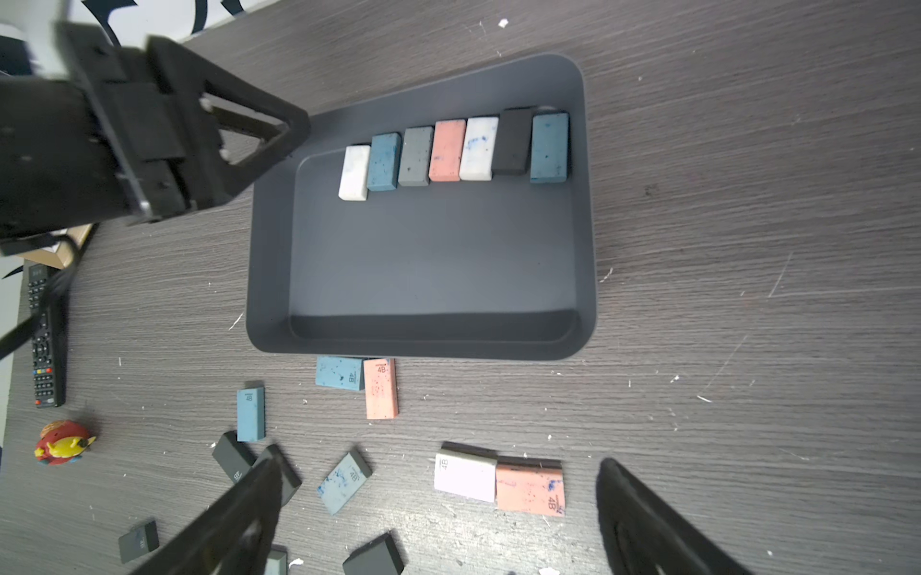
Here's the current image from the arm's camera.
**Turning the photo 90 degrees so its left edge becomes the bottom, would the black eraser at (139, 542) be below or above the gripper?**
Below.

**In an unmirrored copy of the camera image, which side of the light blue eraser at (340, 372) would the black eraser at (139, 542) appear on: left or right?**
Left.

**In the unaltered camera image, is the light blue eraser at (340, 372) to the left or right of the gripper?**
Left.

